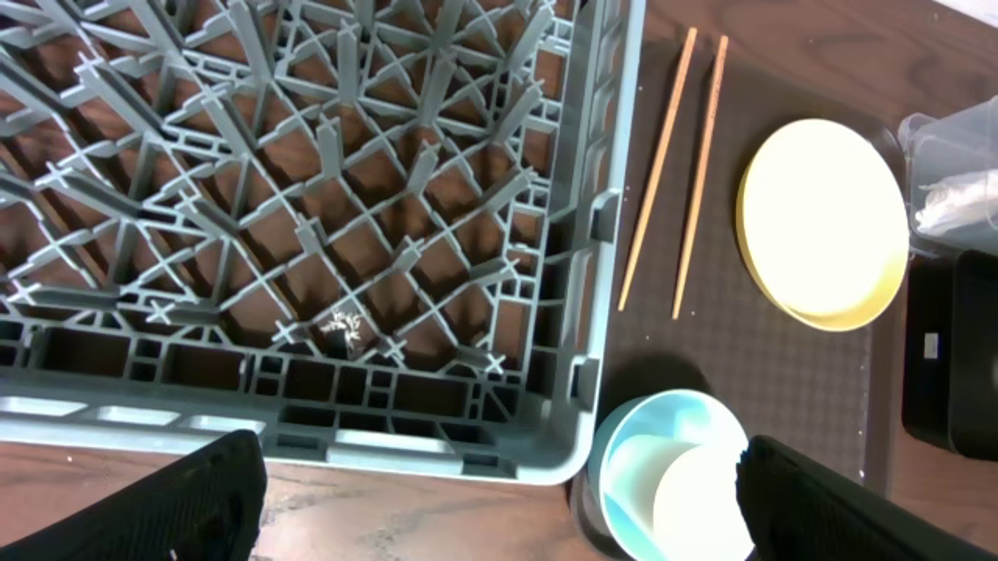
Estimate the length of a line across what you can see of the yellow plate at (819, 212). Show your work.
Actual span ~ 18.3 cm
Opposite edges: (822, 120), (822, 329)
Span in pixels = 329 - 120 = 209 px
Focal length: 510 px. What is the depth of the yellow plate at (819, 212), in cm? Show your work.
Distance = focal length * actual span / span in pixels = 510 * 18.3 / 209 = 44.7 cm
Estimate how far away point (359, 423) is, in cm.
31.2
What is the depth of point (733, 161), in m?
0.433
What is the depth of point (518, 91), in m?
0.361
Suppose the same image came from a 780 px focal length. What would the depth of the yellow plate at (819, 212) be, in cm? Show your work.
Distance = focal length * actual span / span in pixels = 780 * 18.3 / 209 = 68.3 cm
